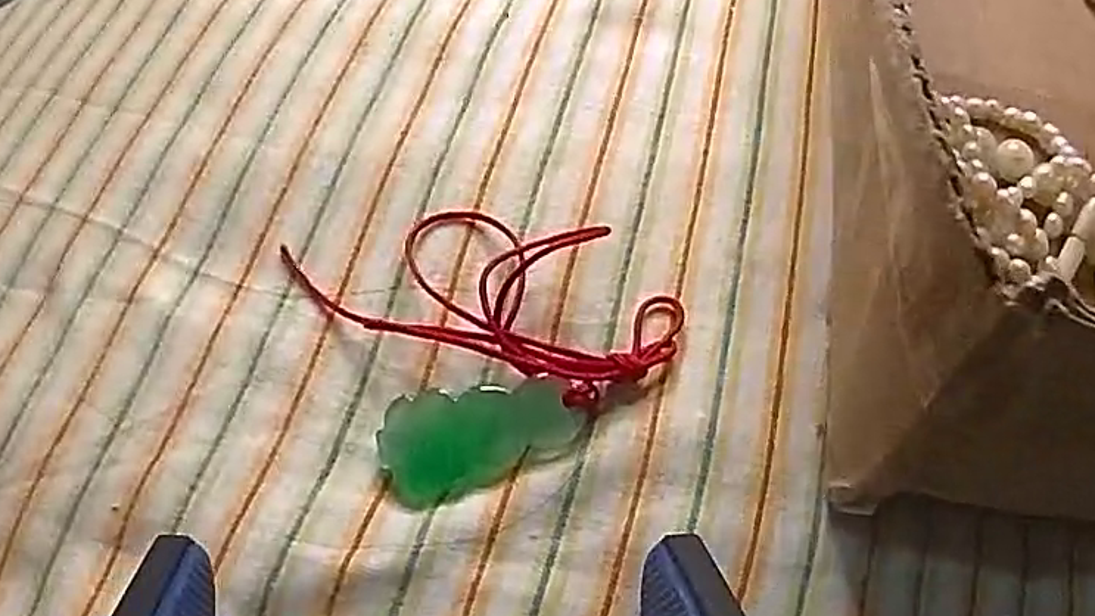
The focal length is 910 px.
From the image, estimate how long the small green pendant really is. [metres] 0.029 m
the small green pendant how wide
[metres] 0.015 m
